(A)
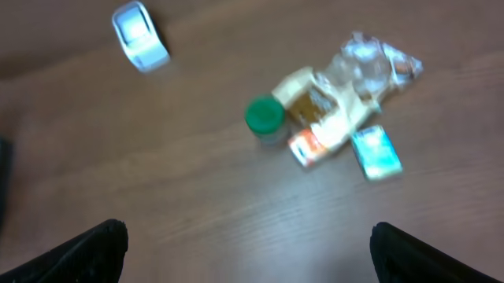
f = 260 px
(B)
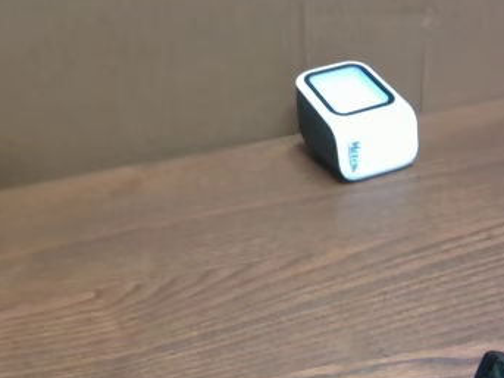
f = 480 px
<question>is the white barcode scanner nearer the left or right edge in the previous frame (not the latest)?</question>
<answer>Left.</answer>
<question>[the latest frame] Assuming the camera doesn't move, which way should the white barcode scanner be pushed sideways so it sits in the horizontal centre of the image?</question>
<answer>Left.</answer>
